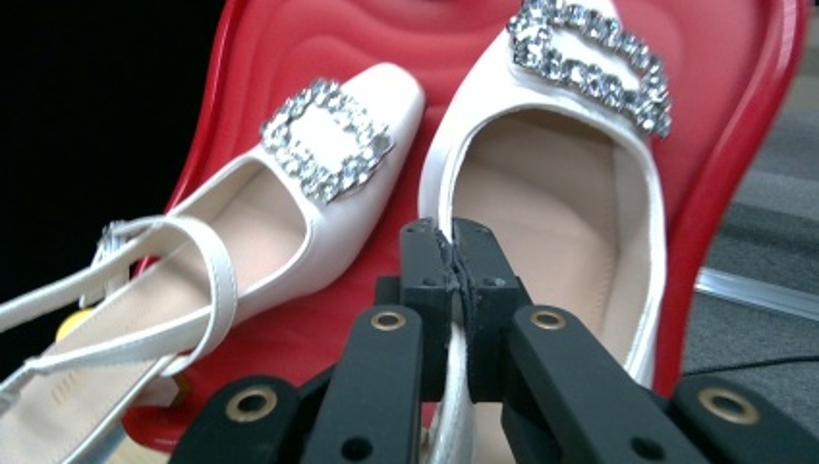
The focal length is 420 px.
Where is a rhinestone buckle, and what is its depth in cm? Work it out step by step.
Position in the image: (329, 180)
Edges: (290, 177), (361, 106)
Apparent span = sqrt((361 - 290)^2 + (177 - 106)^2) = 100 px
Physical span ≈ 4.1 cm
Depth = focal length * physical span / apparent span = 420 * 4.1 / 100 = 17.2 cm
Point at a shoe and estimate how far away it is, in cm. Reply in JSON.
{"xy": [277, 221], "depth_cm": 20.5}
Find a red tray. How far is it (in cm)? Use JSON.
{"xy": [727, 43], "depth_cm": 15.7}
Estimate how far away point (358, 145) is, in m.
0.169
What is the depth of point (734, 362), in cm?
106.5
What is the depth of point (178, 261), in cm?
19.8
